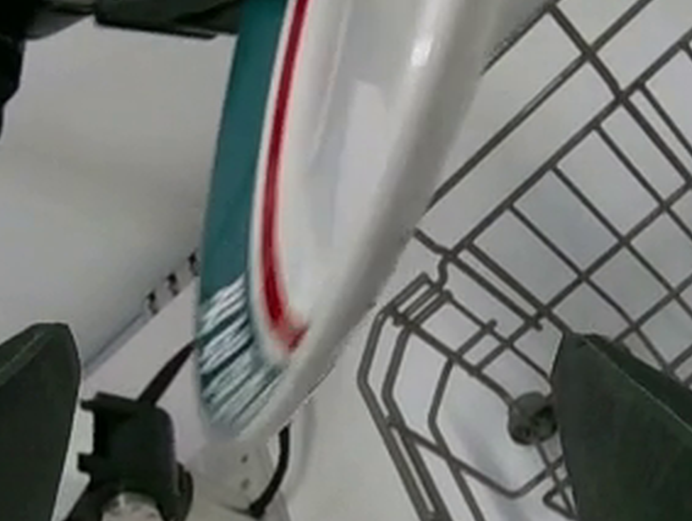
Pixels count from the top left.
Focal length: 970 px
Tell me if the point at column 277, row 456 is beyond 200 centimetres from the camera. Return a boolean.

False

What's the range from the camera to the point at column 111, row 492, in centimetres? Number only.

59.5

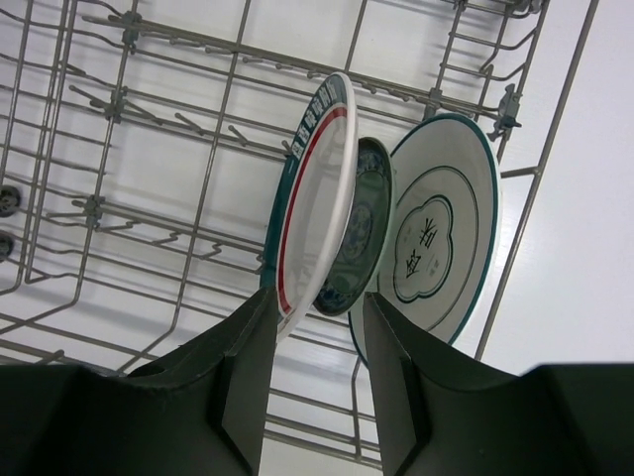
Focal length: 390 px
Tell me if the point at column 133, row 186 is beyond 20 centimetres from the camera. Return a boolean.

True

What's the range from the camera to the point at column 22, row 50, in centimetres? Number only.

41.6

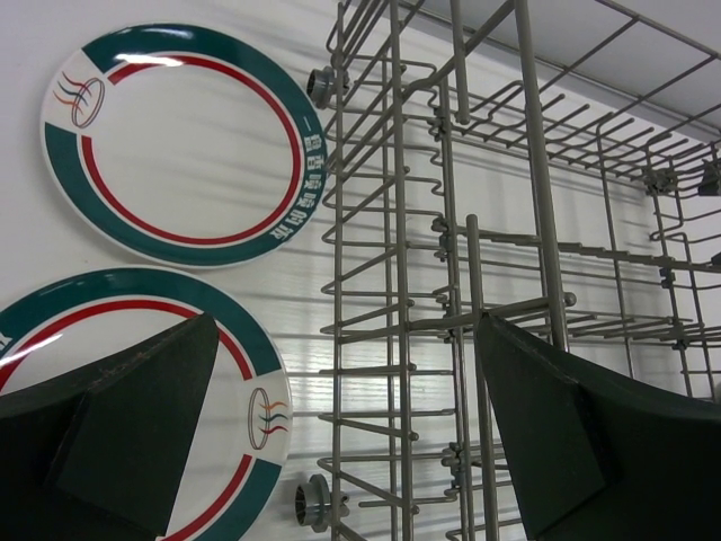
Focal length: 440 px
Tell me if the point at column 32, row 114 is beyond 50 centimetres from the camera. Return a boolean.

False

What's the range from the camera to the point at column 140, row 375, in centimetres? Number only.

9.7

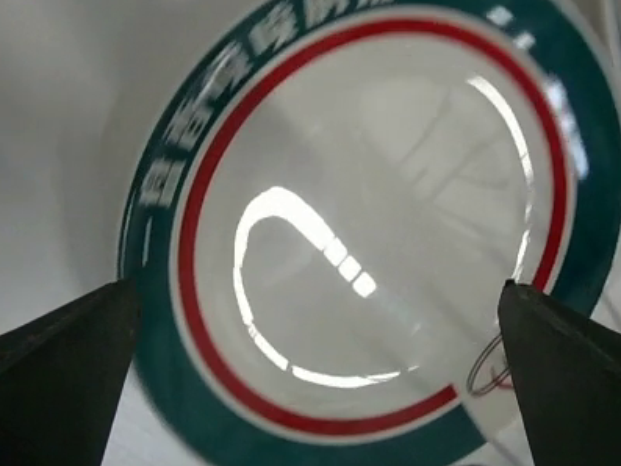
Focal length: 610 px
Tell me if the point at column 13, row 268 is beyond 31 centimetres from the camera. Return a boolean.

False

What's the range from the camera to the point at column 82, row 146, in centimetres? Number only.

17.8

